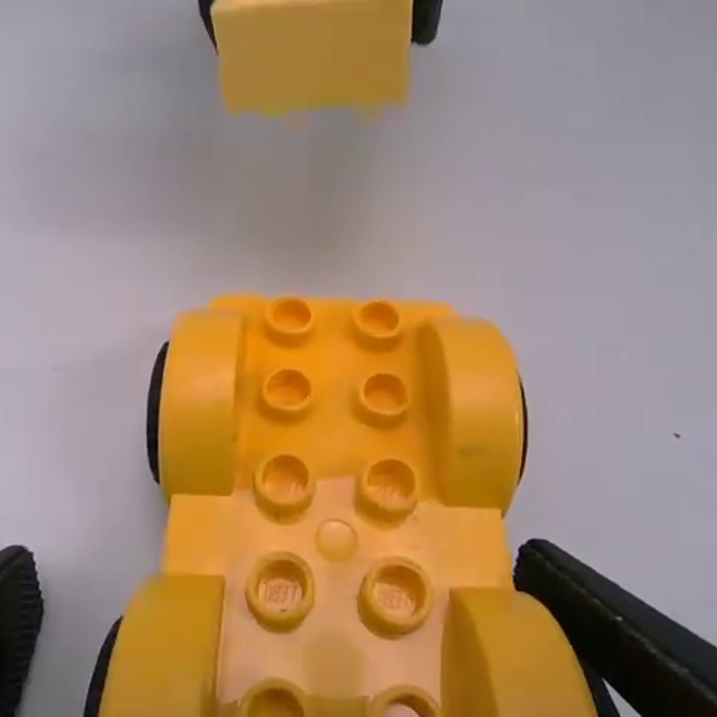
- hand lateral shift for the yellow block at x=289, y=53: 0.002 meters to the right
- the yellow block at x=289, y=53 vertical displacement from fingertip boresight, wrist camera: 0.077 meters up
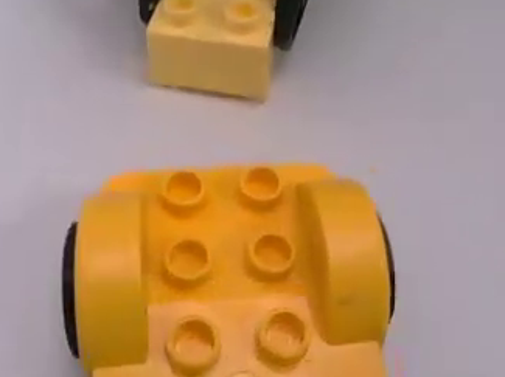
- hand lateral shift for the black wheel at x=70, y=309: 0.035 meters to the left
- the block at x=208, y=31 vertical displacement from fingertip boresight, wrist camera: 0.031 meters up
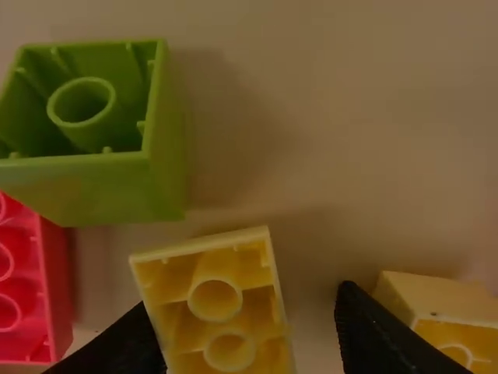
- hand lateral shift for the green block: 0.034 meters to the left
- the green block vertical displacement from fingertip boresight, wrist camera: 0.055 meters up
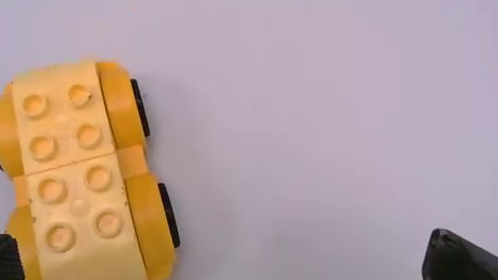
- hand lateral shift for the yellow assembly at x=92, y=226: 0.043 meters to the left
